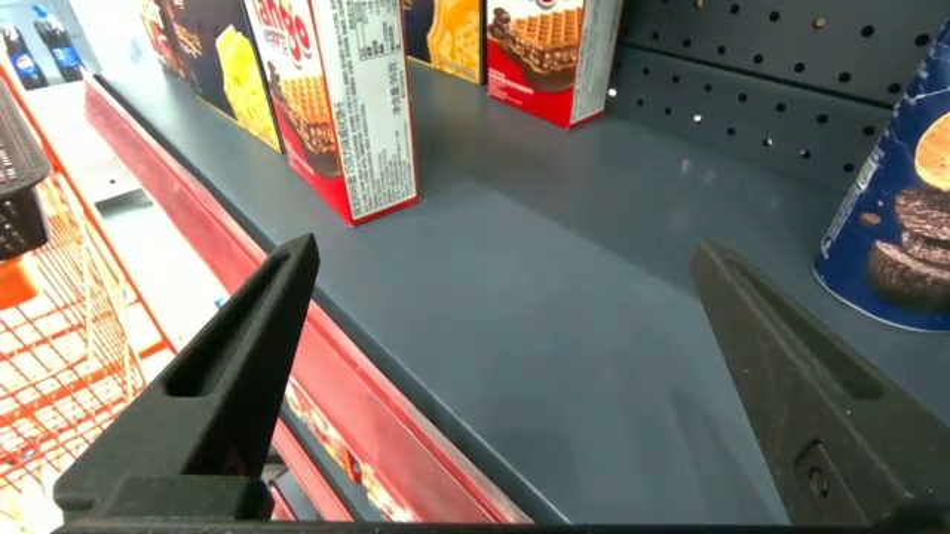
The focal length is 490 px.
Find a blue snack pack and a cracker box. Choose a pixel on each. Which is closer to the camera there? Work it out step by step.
Blue snack pack: pixel (882, 260), depth ≈ 24.4 cm
Cracker box: pixel (552, 36), depth ≈ 38.5 cm
Comparison: 24.4 < 38.5
Closer: blue snack pack
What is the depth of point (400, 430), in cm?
21.7
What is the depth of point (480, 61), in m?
0.470
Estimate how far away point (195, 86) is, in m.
0.452
